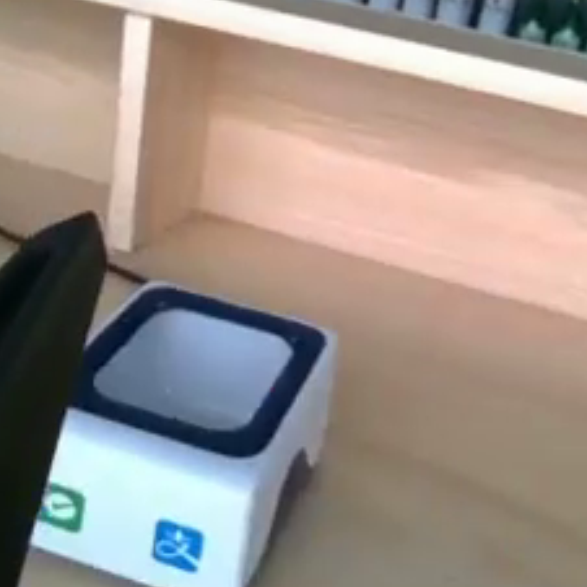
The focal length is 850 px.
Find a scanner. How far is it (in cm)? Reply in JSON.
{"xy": [190, 442], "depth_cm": 30.8}
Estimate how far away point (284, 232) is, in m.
0.665
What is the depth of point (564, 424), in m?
0.486
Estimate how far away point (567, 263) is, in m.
0.615
